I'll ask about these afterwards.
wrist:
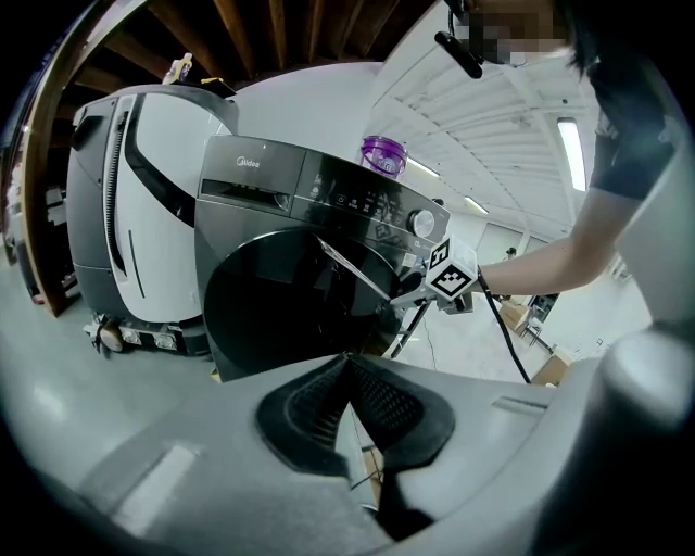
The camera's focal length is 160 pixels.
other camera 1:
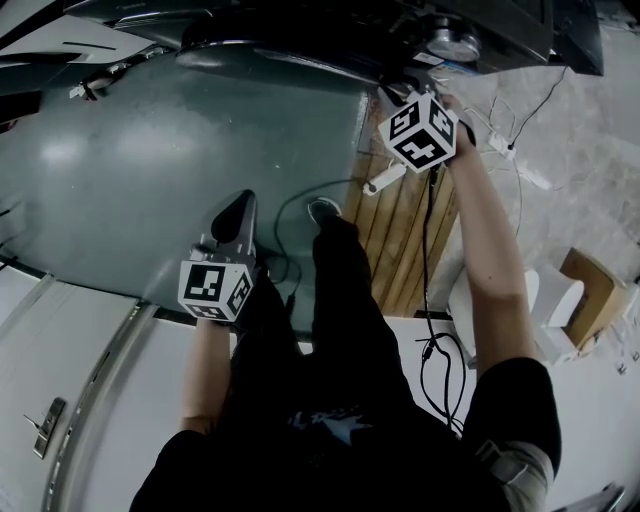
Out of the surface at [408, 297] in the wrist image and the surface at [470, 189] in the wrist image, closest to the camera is the surface at [408, 297] in the wrist image.
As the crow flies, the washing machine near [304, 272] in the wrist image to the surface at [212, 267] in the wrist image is 211 millimetres.
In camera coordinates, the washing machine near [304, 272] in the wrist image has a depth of 311 millimetres.
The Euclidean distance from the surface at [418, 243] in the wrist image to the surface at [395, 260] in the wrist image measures 74 millimetres.
